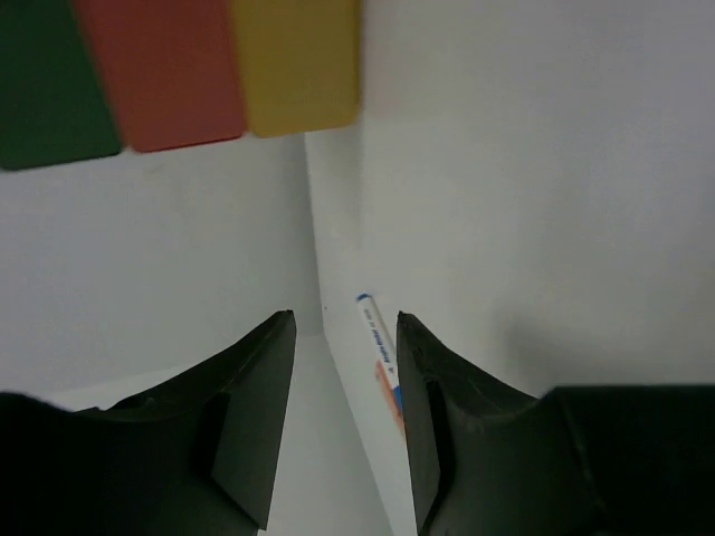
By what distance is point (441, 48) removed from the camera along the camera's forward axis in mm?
168

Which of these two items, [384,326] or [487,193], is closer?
[487,193]

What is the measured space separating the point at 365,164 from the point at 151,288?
1.766ft

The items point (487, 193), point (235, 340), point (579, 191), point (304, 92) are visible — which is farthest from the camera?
point (235, 340)

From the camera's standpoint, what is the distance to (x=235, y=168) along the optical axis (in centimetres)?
62.2

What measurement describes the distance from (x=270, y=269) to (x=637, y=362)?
67.5cm

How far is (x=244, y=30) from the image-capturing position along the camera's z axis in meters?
0.240

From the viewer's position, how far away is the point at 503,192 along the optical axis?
0.147m

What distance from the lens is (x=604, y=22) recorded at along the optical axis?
0.095 metres

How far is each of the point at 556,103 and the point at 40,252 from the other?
2.366 feet

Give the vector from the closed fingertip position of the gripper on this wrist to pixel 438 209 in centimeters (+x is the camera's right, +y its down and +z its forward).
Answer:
(4.2, -4.6, 5.2)

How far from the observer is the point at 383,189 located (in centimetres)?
27.8

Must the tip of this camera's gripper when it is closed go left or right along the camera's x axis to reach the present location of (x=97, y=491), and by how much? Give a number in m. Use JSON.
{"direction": "left", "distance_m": 0.022}

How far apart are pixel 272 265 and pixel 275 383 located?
63.1 centimetres

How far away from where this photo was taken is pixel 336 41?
25.8 cm

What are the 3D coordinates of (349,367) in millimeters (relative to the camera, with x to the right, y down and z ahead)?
(-16, 130, 574)

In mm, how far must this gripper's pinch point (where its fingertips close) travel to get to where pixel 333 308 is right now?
461

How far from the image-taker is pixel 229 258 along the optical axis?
27.95 inches

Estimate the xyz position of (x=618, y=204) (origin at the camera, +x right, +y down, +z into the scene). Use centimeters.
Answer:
(6.0, -1.5, 10.1)

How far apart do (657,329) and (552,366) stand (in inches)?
1.78

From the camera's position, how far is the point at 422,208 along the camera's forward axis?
22.0cm

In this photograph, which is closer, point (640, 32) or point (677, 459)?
point (677, 459)

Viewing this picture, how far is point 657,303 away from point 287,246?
0.655 metres

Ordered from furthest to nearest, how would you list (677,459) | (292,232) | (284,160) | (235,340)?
(235,340), (292,232), (284,160), (677,459)

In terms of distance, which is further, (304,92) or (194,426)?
(304,92)

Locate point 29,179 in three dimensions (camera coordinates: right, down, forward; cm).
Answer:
(-43.2, -11.6, 56.3)

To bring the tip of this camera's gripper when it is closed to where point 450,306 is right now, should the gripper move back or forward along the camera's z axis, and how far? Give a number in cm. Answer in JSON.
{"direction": "forward", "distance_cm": 6.0}
